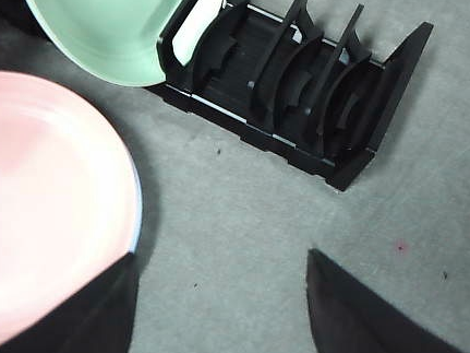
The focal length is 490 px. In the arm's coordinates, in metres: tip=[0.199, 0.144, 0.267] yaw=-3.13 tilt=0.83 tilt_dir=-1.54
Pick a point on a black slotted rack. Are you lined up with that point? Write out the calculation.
Black slotted rack: at (299, 96)
Spot straight below the gripper: (226, 347)
Offset right in the picture ≈ 0.060 m
Offset up in the picture ≈ 0.191 m
Picture right, in the arm's axes = (cos(yaw), sin(yaw)) = (cos(-3.13), sin(-3.13)) = (-1.000, -0.012)
Picture up, in the arm's axes = (-sin(yaw), cos(yaw)) = (0.012, -1.000)
Move = offset right * picture right + offset up * picture up = 0.060 * (-1.000, -0.012) + 0.191 * (0.012, -1.000) = (-0.058, -0.192) m
New position = tip + move = (0.199, 0.144) + (-0.058, -0.192) = (0.141, -0.048) m
Distance to move = sqrt((-0.058)^2 + (-0.192)^2) = 0.201 m
Lined up (within 0.02 m)? 0.201 >= 0.02, so no
